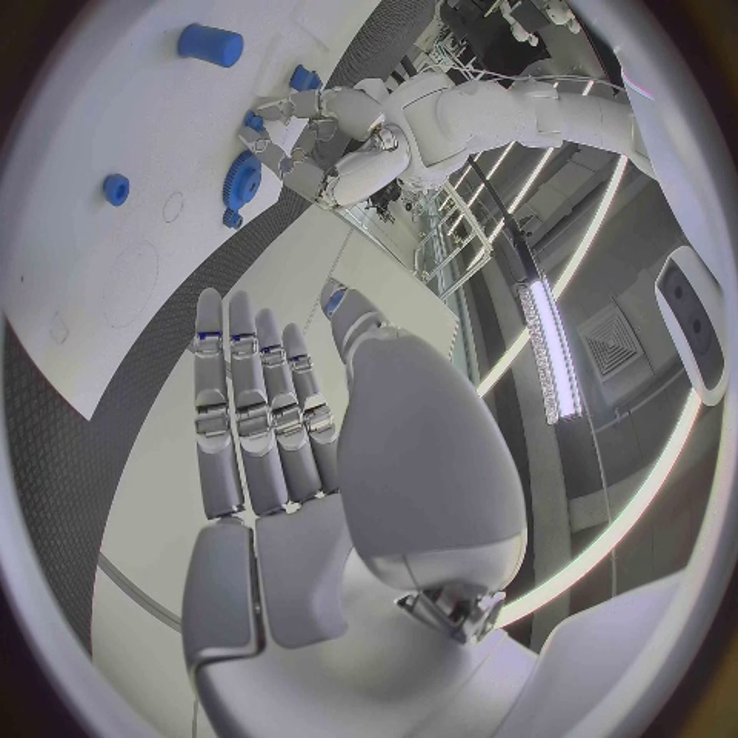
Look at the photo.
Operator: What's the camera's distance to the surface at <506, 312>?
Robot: approx. 1.997 m
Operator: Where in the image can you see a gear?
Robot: <242, 172>
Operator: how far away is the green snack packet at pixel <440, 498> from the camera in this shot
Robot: I don't see any green snack packet in this image.
